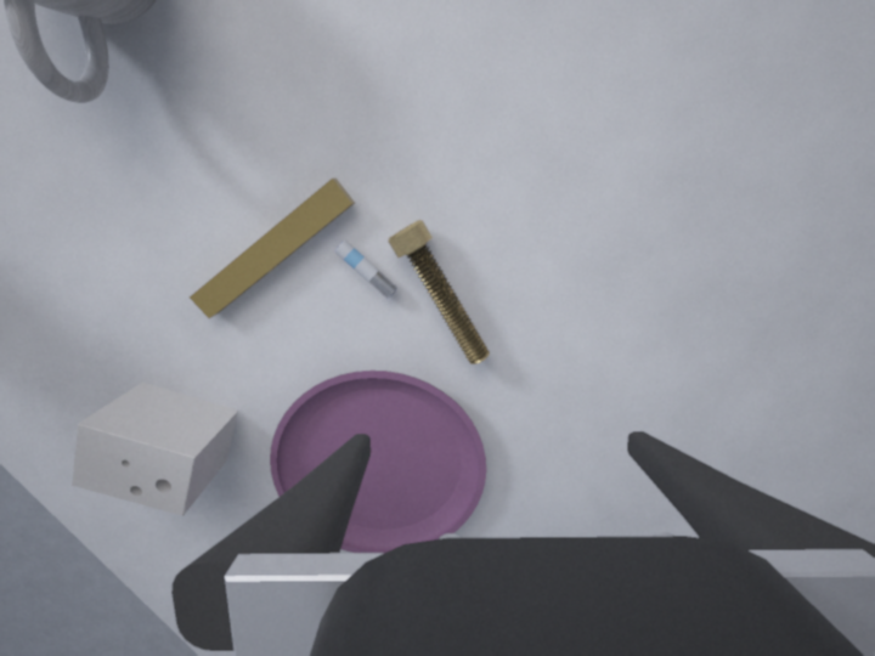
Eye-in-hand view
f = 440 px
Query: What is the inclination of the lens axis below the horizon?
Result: Roughly 72 degrees.
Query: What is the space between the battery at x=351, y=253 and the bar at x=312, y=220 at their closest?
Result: Roughly 0.013 meters.
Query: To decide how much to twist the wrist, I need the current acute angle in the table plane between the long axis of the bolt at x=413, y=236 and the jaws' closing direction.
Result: Roughly 61 degrees.
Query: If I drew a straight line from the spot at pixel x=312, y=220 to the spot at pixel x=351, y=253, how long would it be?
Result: Roughly 0.030 meters.
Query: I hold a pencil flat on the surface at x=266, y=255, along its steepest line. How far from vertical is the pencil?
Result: Roughly 90 degrees.
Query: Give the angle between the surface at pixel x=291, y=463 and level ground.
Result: Roughly 22 degrees.
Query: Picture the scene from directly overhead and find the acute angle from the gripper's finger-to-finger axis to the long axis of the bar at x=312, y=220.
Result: Roughly 36 degrees.
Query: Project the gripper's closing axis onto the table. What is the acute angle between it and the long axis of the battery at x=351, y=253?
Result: Roughly 44 degrees.
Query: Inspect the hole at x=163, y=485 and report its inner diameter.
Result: Roughly 0.010 meters.
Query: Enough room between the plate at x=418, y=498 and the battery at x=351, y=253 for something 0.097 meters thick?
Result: Nope.
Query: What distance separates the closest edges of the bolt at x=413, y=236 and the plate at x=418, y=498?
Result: Roughly 0.027 meters.
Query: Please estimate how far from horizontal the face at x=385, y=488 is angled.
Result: Roughly 0 degrees.
